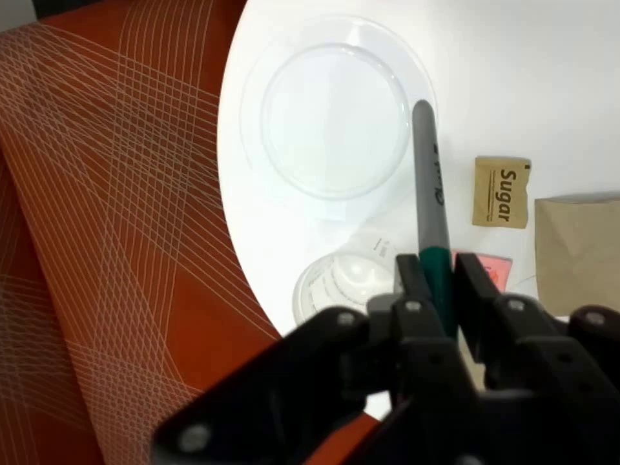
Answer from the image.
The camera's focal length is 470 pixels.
The depth of the point at <241, 148> is 47.0 centimeters.
Checking the point at <216, 110> against the point at <582, 379>, the one with less depth is the point at <582, 379>.
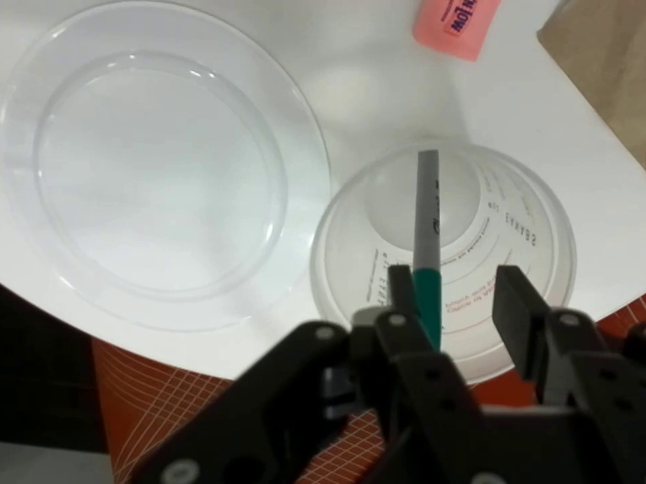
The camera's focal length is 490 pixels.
The depth of the point at <416, 382> is 9.4 centimeters.
Checking the cup @ <476, 251> against the point at <278, 156>, the one with less depth is the cup @ <476, 251>.
